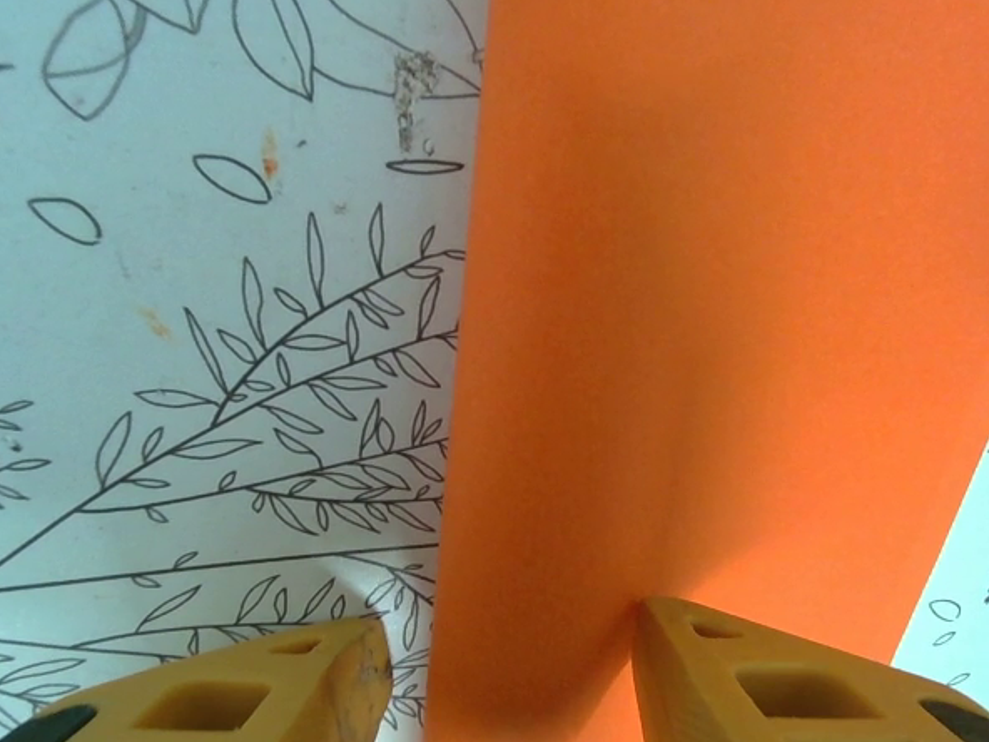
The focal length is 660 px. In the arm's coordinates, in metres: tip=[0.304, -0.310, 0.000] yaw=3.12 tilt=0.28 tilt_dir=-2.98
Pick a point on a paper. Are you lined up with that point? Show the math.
Paper: pixel (214, 177)
Going straight down, the gripper lands at: (500, 633)
Offset right in the picture ≈ -0.027 m
Offset up in the picture ≈ 0.063 m
Picture right, in the arm's axes = (cos(yaw), sin(yaw)) = (cos(3.12), sin(3.12)) = (-1.000, 0.022)
Picture up, in the arm's axes = (-sin(yaw), cos(yaw)) = (-0.022, -1.000)
Move = offset right × picture right + offset up × picture up = -0.027 × (-1.000, 0.022) + 0.063 × (-0.022, -1.000) = (0.026, -0.064) m
New position = tip + move = (0.304, -0.310) + (0.026, -0.064) = (0.330, -0.374) m
Length of the move = √(0.026² + (-0.064)²) = 0.069 m
Lined up (within 0.02 m)? 0.069 ≥ 0.02, so no
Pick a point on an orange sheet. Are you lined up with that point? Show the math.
Orange sheet: pixel (745, 328)
Going straight down, the gripper lands at: (500, 633)
Offset right in the picture ≈ 0.030 m
Offset up in the picture ≈ 0.044 m
Picture right, in the arm's axes = (cos(yaw), sin(yaw)) = (cos(3.12), sin(3.12)) = (-1.000, 0.022)
Picture up, in the arm's axes = (-sin(yaw), cos(yaw)) = (-0.022, -1.000)
Move = offset right × picture right + offset up × picture up = 0.030 × (-1.000, 0.022) + 0.044 × (-0.022, -1.000) = (-0.031, -0.043) m
New position = tip + move = (0.304, -0.310) + (-0.031, -0.043) = (0.273, -0.353) m
Length of the move = √((-0.031)² + (-0.043)²) = 0.053 m
Lined up (within 0.02 m)? 0.053 ≥ 0.02, so no
